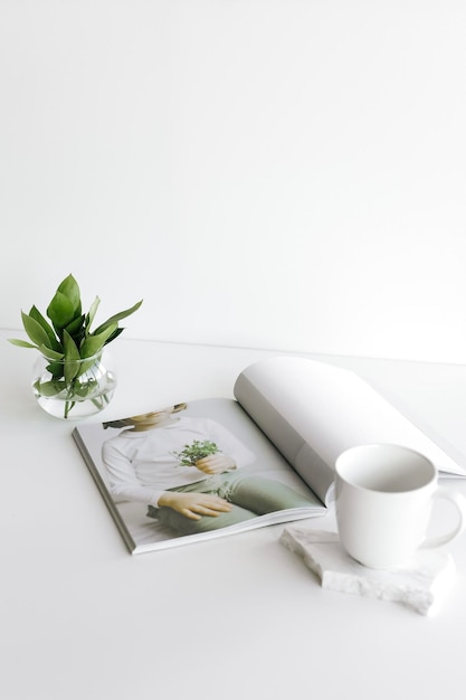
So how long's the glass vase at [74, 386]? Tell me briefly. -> 10 cm end to end.
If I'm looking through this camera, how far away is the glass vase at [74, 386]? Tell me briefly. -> It's about 151 cm away.
